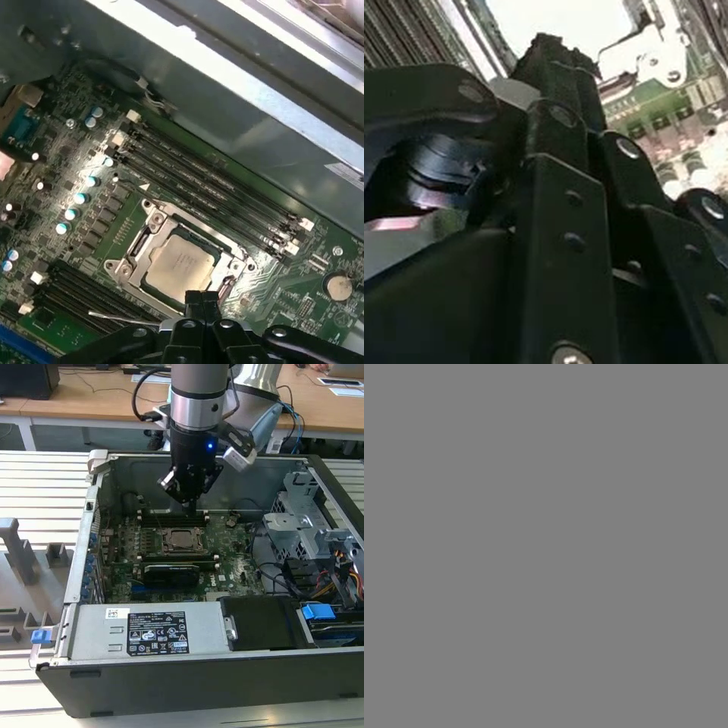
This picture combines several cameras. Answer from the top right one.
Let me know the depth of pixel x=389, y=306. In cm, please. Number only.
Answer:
6.8
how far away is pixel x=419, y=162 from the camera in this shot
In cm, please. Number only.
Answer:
10.6
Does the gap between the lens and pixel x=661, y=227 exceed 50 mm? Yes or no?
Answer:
Yes.
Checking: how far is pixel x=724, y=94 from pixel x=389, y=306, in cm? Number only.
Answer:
20.0
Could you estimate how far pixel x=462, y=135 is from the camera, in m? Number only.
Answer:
0.106
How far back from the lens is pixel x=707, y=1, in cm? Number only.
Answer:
21.5
